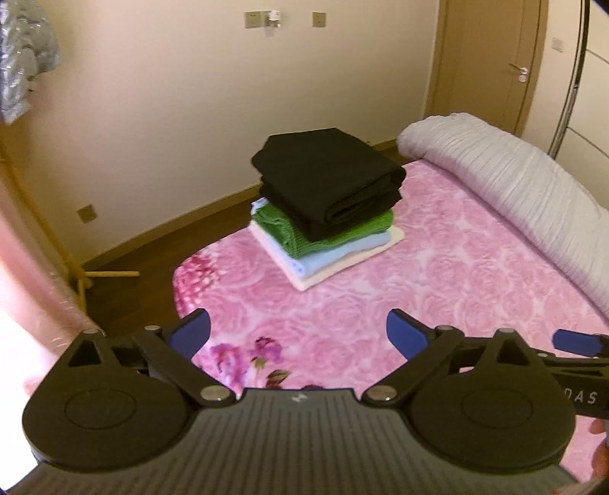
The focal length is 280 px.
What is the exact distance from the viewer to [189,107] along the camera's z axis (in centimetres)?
117.0

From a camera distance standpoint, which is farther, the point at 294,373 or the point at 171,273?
the point at 171,273

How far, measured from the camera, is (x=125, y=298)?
1.18 m

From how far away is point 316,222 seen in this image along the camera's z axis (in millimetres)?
482

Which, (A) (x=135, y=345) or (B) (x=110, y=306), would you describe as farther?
(B) (x=110, y=306)

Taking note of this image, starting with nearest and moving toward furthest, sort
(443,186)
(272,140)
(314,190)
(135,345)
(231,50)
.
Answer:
(135,345) < (314,190) < (272,140) < (443,186) < (231,50)

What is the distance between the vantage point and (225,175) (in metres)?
1.51

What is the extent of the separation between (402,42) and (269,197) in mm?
1775

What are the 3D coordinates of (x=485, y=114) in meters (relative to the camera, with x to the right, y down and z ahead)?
(1.389, -0.970, 1.644)

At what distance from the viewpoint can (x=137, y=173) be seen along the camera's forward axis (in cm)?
120.9

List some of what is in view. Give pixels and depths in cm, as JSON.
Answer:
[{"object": "pink floral bed", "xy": [438, 289], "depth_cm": 62.5}, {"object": "wooden rack", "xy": [82, 274], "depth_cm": 104.8}, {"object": "rolled white quilt", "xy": [514, 183], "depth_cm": 75.1}, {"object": "door", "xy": [491, 69], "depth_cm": 136.7}, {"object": "black garment", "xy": [327, 171], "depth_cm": 51.0}, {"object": "cream wall", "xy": [171, 114], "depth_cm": 114.0}]

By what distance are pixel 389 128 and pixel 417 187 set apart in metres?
1.33

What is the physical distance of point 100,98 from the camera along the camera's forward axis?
88.8 cm

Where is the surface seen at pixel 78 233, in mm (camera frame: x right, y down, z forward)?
(-1171, -54, 1169)

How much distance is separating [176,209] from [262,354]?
119.9cm

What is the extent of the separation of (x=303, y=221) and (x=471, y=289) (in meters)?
0.46

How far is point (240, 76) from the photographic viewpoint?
120.7 centimetres

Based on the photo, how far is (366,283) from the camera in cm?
63.5
